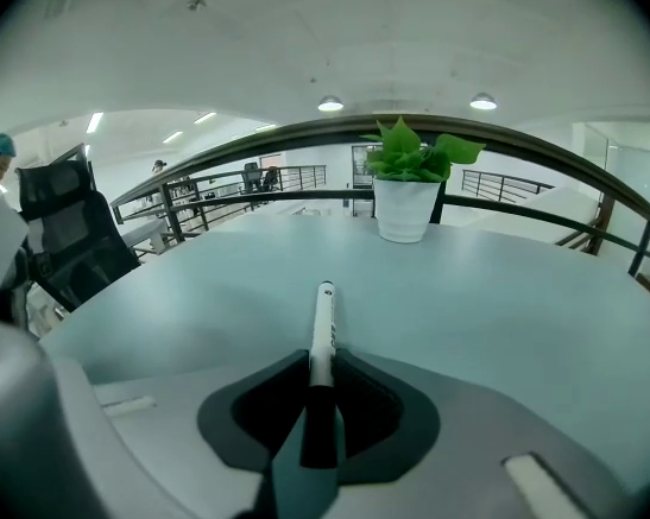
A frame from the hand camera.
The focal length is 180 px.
Prompt: distance camera the potted plant at column 408, row 192
Answer in a sentence.
Response: In camera coordinates, the potted plant at column 408, row 192 has a depth of 23.3 cm.

Prompt: For this image, determine the depth of the surface at column 300, row 220. Answer in a sentence.
Response: The camera is separated from the surface at column 300, row 220 by 43.6 cm.

Prompt: Relative to the camera, is the surface at column 428, row 298 nearer than the surface at column 396, row 225? (Y/N)
Response: Y.

Prompt: Is the surface at column 269, row 160 nearer than 700 cm to the camera or not? (Y/N)
Response: Y.

Prompt: How distant is the potted plant at column 408, row 192 from the surface at column 276, row 115? Answer in a sentence.
Response: The estimated distance from the potted plant at column 408, row 192 to the surface at column 276, row 115 is 480.6 cm.

Prompt: Of the two, the surface at column 276, row 115 and the surface at column 300, row 348, which is closest to the camera? Answer in a sentence.
Response: Comparing how far the surface at column 276, row 115 and the surface at column 300, row 348 are from the camera, the nearer is the surface at column 300, row 348.

Prompt: Estimate how far from the lens the surface at column 374, row 133 is. Answer in a sentence.
Response: The surface at column 374, row 133 lies at roughly 45.1 cm from the camera.

